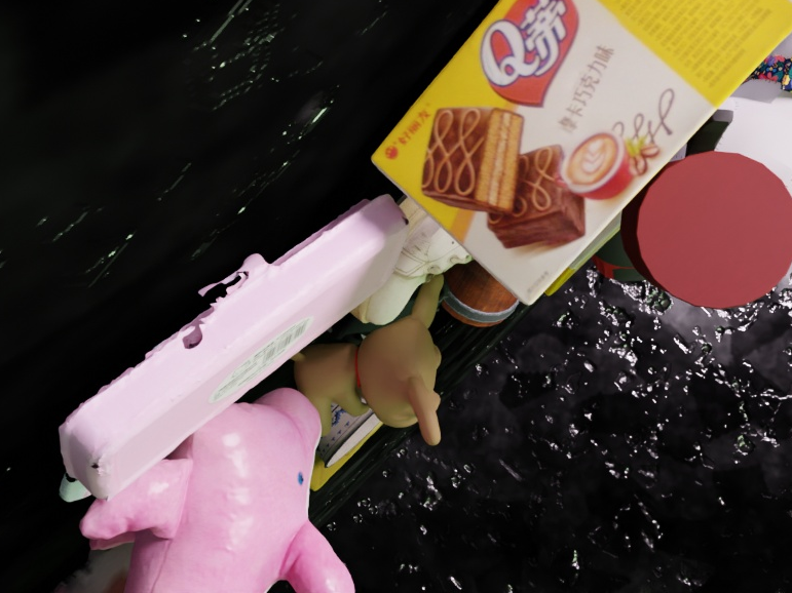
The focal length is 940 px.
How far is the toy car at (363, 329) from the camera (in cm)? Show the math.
Opposite edges: (322, 342), (443, 278)
Physical size ≈ 10.7 cm
Size in the image = sqrt((443 - 322)^2 + (342 - 278)^2) = 137 px
Depth = focal length * physical size / size in the image = 940 * 10.7 / 137 = 73.4 cm
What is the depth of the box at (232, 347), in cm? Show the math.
Opposite edges: (60, 488), (403, 215)
Physical size ≈ 23.0 cm
Size in the image = sqrt((403 - 60)^2 + (488 - 215)^2) = 438 px
Depth = focal length * physical size / size in the image = 940 * 23.0 / 438 = 49.4 cm
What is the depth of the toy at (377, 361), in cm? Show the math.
Opposite edges: (435, 275), (435, 445)
Physical size ≈ 11.8 cm
Size in the image = 445 - 275 = 170 px
Depth = focal length * physical size / size in the image = 940 * 11.8 / 170 = 65.2 cm
